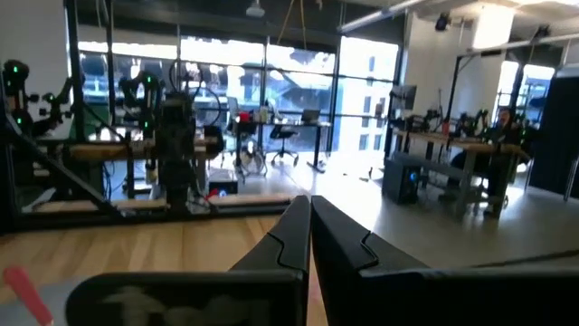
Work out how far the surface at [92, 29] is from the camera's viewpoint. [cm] 381.2cm
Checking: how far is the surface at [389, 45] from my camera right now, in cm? 507.9cm
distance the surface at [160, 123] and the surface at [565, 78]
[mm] 5199mm
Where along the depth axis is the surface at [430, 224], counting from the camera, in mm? 2996mm
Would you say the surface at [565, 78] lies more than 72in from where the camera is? Yes
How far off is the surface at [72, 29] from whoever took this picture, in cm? 160.8cm
